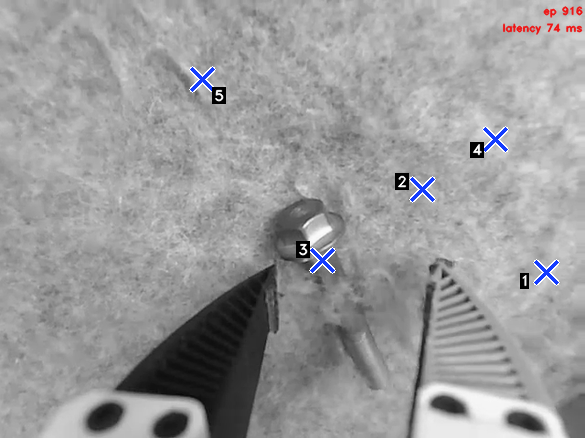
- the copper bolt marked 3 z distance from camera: 115 mm.
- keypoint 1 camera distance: 134 mm.
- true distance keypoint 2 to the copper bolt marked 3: 37 mm.
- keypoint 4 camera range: 117 mm.
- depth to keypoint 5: 107 mm.
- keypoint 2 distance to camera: 121 mm.
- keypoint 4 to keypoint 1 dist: 50 mm.
